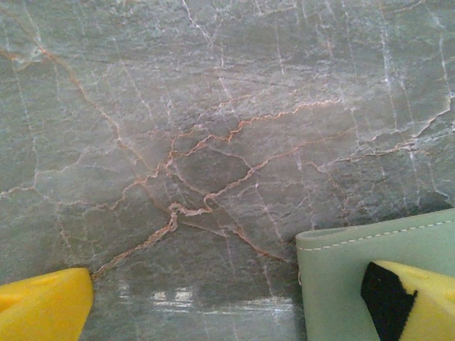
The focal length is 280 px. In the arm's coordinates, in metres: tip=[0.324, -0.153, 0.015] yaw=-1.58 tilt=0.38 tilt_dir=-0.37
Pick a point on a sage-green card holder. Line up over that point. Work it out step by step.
Sage-green card holder: at (334, 256)
Spot straight below the gripper: (225, 267)
Gap right in the image: about 0.036 m
Gap up in the image: about 0.005 m
Image right, in the arm's axes = (cos(yaw), sin(yaw)) = (cos(-1.58), sin(-1.58)) = (-0.009, -1.000)
Image up, in the arm's axes = (-sin(yaw), cos(yaw)) = (1.000, -0.009)
Move = gap right * image right + gap up * image up = 0.036 * (-0.009, -1.000) + 0.005 * (1.000, -0.009) = (0.005, -0.036) m
Target = tip + move = (0.324, -0.153) + (0.005, -0.036) = (0.329, -0.189) m
Length of the move = sqrt(0.005^2 + (-0.036)^2) = 0.036 m
Lined up to begin with (within 0.02 m)? 0.036 >= 0.02, so no
